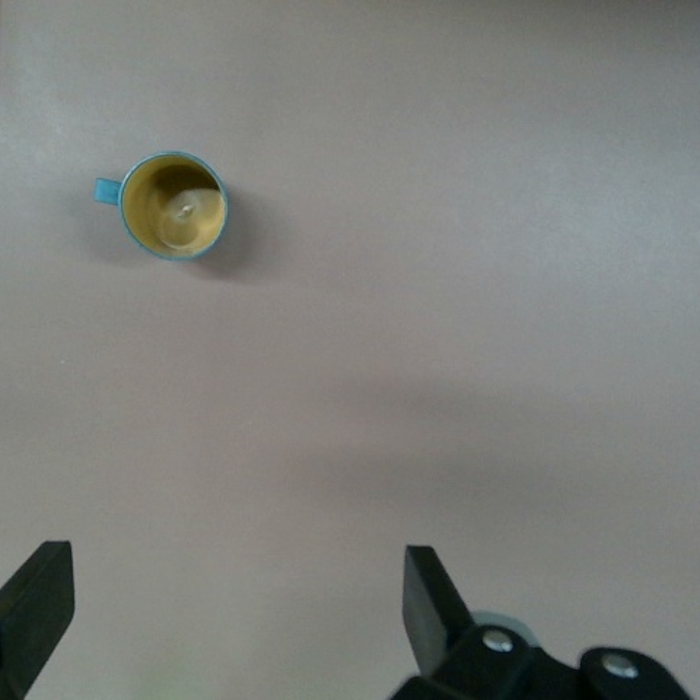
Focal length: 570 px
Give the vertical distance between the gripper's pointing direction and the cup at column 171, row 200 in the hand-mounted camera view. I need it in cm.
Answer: The gripper's vertical error to the cup at column 171, row 200, expressed in its own frame, is 15.8 cm up.
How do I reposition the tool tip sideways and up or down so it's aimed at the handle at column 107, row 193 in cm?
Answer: The in-plane displacement between the gripper axis and the handle at column 107, row 193 amounts to 12.2 cm left and 15.1 cm up.
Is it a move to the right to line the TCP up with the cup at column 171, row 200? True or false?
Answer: False.
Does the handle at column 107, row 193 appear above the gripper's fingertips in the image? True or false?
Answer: True.
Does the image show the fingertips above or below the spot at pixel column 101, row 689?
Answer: In the image, the fingertips are above the spot at pixel column 101, row 689.
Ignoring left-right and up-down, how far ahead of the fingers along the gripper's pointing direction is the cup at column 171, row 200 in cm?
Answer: Along the tool axis, the cup at column 171, row 200 sits beyond the tool tip by 38.0 cm.
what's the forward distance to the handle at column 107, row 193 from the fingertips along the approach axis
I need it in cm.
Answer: Along the tool axis, the handle at column 107, row 193 sits beyond the tool tip by 29.7 cm.
